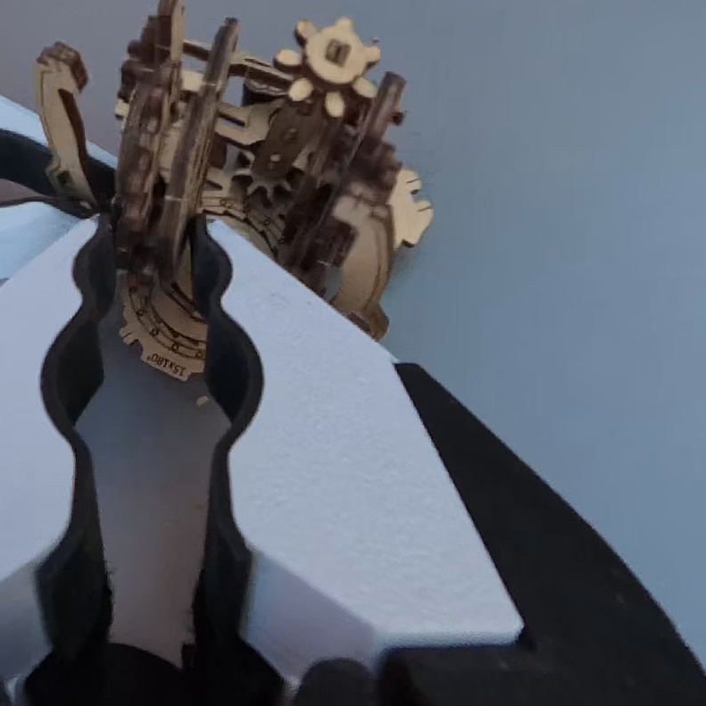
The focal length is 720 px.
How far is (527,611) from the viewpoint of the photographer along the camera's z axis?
0.074m

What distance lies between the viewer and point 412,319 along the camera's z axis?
173 mm

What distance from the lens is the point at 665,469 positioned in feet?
0.515

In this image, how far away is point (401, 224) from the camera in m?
0.158

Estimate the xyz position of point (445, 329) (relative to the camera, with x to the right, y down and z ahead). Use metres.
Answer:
(0.018, -0.006, 0.172)

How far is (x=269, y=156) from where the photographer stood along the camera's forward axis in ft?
0.449

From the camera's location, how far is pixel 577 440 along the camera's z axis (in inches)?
6.32

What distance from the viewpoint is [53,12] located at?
227mm

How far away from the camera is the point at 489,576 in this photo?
0.077 metres

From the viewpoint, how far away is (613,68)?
0.605 feet
